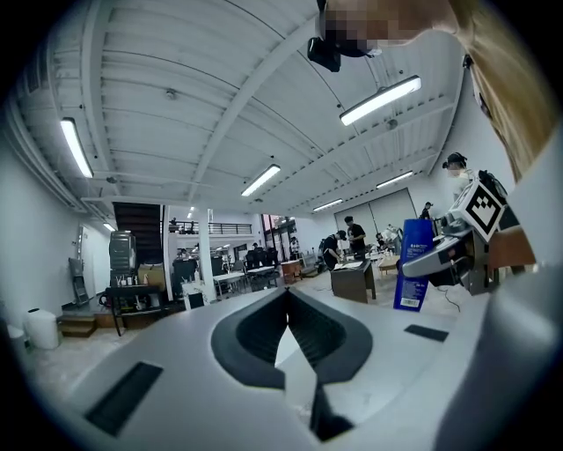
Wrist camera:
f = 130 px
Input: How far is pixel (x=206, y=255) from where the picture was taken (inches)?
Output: The distance from the camera to pixel (x=206, y=255) is 113.3 inches.
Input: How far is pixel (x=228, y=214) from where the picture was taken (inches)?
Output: The distance from the camera to pixel (x=228, y=214) is 217.7 inches.
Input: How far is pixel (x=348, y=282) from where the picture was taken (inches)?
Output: The distance from the camera to pixel (x=348, y=282) is 63.4 inches.
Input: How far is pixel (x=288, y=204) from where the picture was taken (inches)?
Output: The distance from the camera to pixel (x=288, y=204) is 179.6 inches.
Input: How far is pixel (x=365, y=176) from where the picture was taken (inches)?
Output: The distance from the camera to pixel (x=365, y=176) is 137.2 inches.
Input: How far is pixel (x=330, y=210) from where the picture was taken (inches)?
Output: The distance from the camera to pixel (x=330, y=210) is 193.3 inches.
